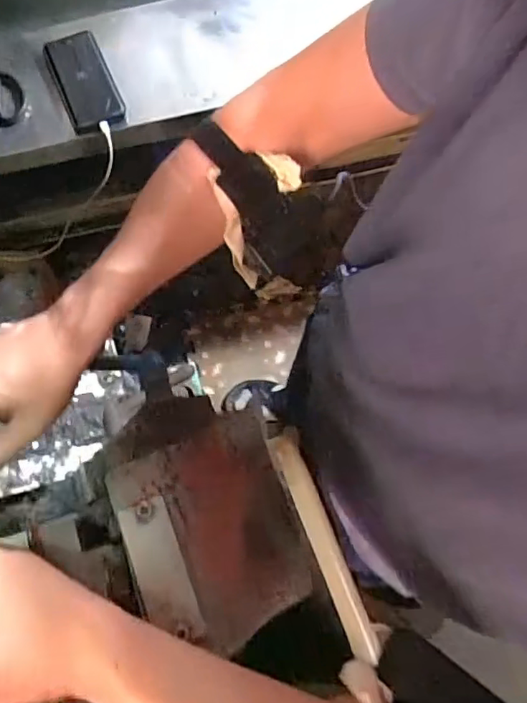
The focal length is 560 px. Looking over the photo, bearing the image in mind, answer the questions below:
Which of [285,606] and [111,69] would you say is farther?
[111,69]

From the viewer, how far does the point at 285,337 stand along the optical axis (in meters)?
1.537

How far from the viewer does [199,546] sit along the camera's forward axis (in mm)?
392

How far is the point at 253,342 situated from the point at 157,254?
1123 mm

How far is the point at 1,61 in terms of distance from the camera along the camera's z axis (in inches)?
29.56

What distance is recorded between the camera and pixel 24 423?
0.403 meters

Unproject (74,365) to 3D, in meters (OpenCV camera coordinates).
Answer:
(-0.143, 0.008, 0.402)

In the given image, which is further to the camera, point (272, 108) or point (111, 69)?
point (111, 69)

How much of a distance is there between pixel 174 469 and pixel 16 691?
15.4 cm

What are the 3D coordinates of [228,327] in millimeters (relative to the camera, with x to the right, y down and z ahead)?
(-110, -77, 1547)

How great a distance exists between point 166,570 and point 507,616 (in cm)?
18.5

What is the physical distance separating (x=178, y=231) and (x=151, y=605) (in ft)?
0.828

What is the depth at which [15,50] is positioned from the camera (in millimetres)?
760

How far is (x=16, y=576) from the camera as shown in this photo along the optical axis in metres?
0.307

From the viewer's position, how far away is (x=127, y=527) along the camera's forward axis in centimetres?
37.2

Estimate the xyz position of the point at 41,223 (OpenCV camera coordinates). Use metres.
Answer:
(-0.563, -0.327, 1.302)

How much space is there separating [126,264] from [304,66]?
19.4cm

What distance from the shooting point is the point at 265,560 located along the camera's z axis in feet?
1.386

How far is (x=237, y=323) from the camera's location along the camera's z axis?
5.087ft

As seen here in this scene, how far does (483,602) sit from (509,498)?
8.4 cm
